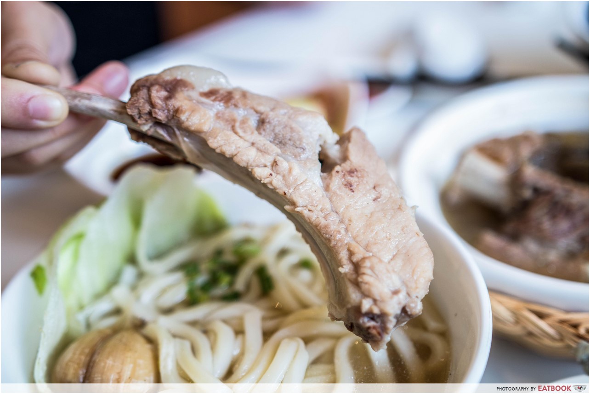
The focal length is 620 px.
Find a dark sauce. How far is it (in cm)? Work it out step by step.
Location: (149, 160)
Endpoints: (111, 174), (198, 166)
Size in pixels = √((198 − 111)² + (174 − 166)²) = 87 px
True size ≈ 4.8 cm
Distance = focal length × true size / size in pixels = 620 × 4.8 / 87 = 34.2 cm
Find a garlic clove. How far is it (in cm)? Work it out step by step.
Location: (124, 360)
Endpoints: (87, 367), (156, 354)
Size in pixels = √((156 − 87)² + (367 − 354)²) = 70 px
True size ≈ 2.2 cm
Distance = focal length × true size / size in pixels = 620 × 2.2 / 70 = 19.5 cm
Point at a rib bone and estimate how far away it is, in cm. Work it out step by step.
Location: (299, 189)
Endpoints: (160, 73), (424, 293)
Size in pixels = √((424 − 160)² + (293 − 73)²) = 344 px
True size ≈ 9.7 cm
Distance = focal length × true size / size in pixels = 620 × 9.7 / 344 = 17.5 cm
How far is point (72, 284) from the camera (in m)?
0.225
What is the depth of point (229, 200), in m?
0.263
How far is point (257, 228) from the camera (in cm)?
26.3
